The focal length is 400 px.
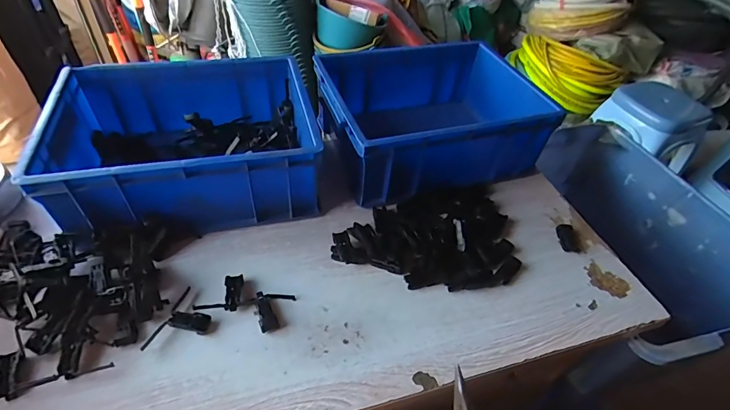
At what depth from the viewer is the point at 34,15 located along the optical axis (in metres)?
1.664

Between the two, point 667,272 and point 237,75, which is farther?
point 667,272

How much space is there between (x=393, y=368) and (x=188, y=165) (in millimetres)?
331

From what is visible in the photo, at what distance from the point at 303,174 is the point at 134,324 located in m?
0.261

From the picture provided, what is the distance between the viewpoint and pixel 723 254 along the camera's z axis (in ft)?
2.455

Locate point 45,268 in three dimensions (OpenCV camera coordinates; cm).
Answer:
(-36.2, 7.2, 45.5)

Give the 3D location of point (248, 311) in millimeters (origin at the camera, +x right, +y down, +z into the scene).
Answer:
(-138, 126, 470)

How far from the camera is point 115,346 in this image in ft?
1.417

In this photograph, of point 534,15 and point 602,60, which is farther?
point 534,15

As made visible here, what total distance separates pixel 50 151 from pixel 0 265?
14.4cm

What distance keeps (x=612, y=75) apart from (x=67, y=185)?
1.857 metres

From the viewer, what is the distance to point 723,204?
154.5cm

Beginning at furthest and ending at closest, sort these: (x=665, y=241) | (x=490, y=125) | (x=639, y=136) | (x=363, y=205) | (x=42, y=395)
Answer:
1. (x=639, y=136)
2. (x=665, y=241)
3. (x=363, y=205)
4. (x=490, y=125)
5. (x=42, y=395)

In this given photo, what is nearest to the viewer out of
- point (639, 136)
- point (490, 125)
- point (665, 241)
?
point (490, 125)

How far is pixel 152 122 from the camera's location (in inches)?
26.55

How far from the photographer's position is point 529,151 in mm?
650

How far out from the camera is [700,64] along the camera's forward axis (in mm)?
1591

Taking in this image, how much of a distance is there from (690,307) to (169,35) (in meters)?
1.877

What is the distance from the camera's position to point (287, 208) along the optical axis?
0.568 metres

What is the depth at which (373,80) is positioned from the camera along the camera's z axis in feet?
2.424

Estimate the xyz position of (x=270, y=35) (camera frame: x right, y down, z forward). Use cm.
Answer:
(-34.8, -62.6, 148.7)

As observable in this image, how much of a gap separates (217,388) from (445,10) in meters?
2.180
